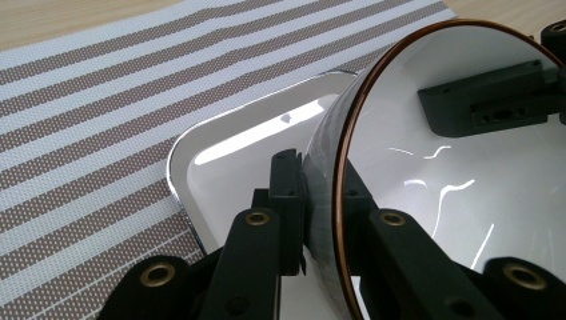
How much distance separates the camera from the bowl located at x=467, y=180? -> 13.8 centimetres.
How far does the plate located at x=234, y=151 lie from the point of view of this shot? -> 18.5 centimetres.
Say the depth of pixel x=315, y=51. -> 23.5 centimetres.
What's the as-the-crow-flies distance from the bowl located at x=467, y=180 to the plate located at x=234, y=151? -> 13.0 centimetres.
Estimate depth: pixel x=59, y=298. -> 14.2 centimetres.
Next, the distance between pixel x=242, y=151 and pixel x=59, y=298. -> 12.0 centimetres.
So how far away from us is pixel x=339, y=58 in this picture? -> 23.7 centimetres.
Say how much deeper pixel x=406, y=27 sits than pixel x=485, y=114. -> 17.0 centimetres.
